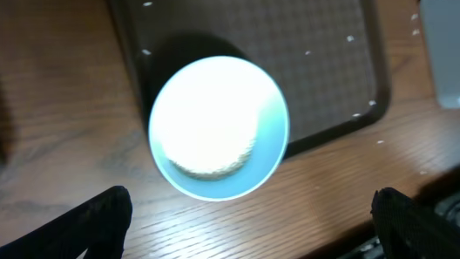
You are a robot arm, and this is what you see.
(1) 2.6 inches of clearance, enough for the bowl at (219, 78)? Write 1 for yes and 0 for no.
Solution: 0
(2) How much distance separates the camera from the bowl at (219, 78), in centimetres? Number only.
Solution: 25.5
